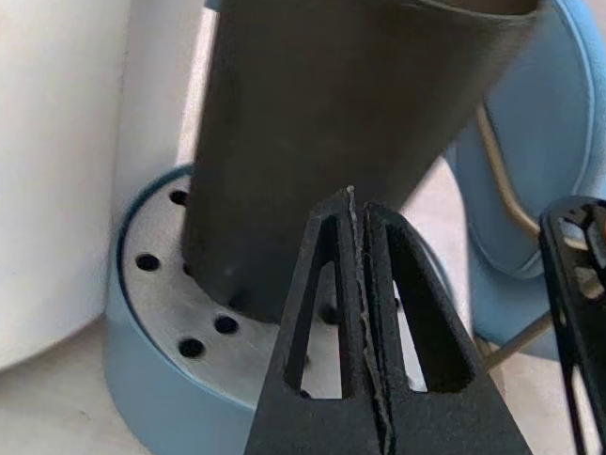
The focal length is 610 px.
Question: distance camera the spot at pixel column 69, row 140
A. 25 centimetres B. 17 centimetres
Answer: B

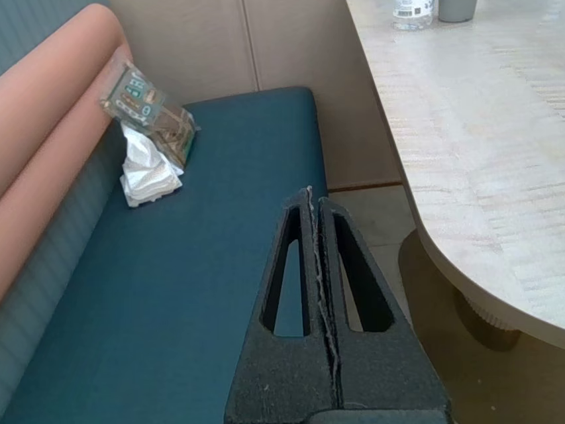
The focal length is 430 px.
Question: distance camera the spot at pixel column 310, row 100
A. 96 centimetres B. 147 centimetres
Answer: B

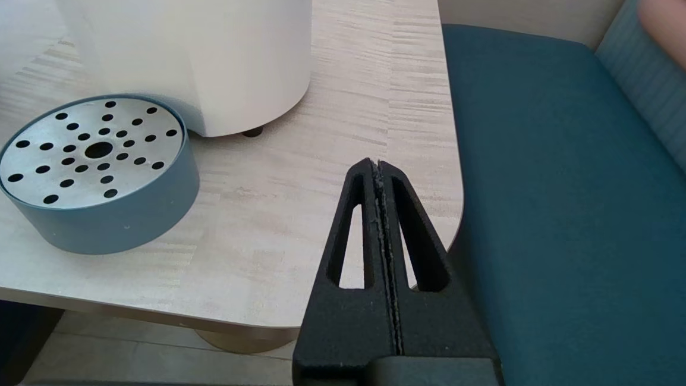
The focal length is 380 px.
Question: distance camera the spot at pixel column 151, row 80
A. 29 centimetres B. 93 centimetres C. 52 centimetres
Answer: A

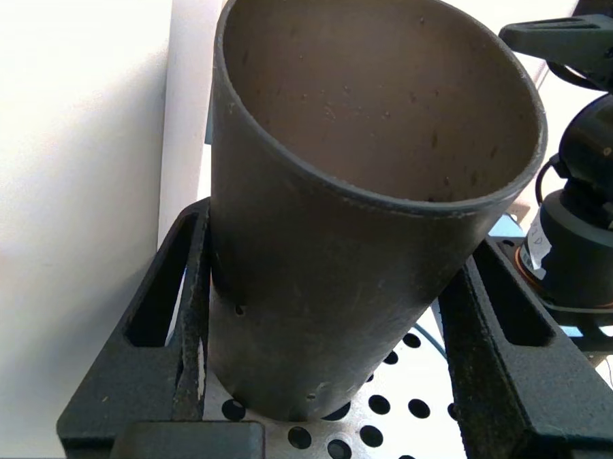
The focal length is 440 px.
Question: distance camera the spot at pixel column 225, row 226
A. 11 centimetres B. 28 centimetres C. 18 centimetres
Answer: A

